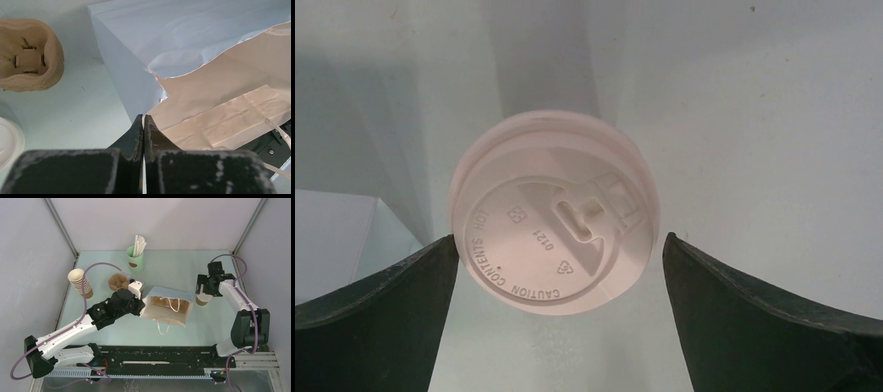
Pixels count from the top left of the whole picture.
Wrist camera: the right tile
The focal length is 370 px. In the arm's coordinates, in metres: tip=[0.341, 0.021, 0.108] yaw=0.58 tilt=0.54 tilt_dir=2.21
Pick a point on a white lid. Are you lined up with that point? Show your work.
White lid: at (557, 211)
Going straight down, the gripper lands at: (558, 244)
Gap right in the picture ≈ 0.000 m
Gap up in the picture ≈ 0.016 m
Picture right, in the arm's axes = (cos(yaw), sin(yaw)) = (cos(0.58), sin(0.58)) = (0.836, 0.548)
Picture up, in the arm's axes = (-sin(yaw), cos(yaw)) = (-0.548, 0.836)
Move = gap right × picture right + gap up × picture up = 0.000 × (0.836, 0.548) + 0.016 × (-0.548, 0.836) = (-0.009, 0.013) m
New position = tip + move = (0.341, 0.021) + (-0.009, 0.013) = (0.332, 0.034) m
Distance to move = √((-0.009)² + 0.013²) = 0.016 m
Lined up (within 0.02 m)? 0.016 < 0.02, so yes
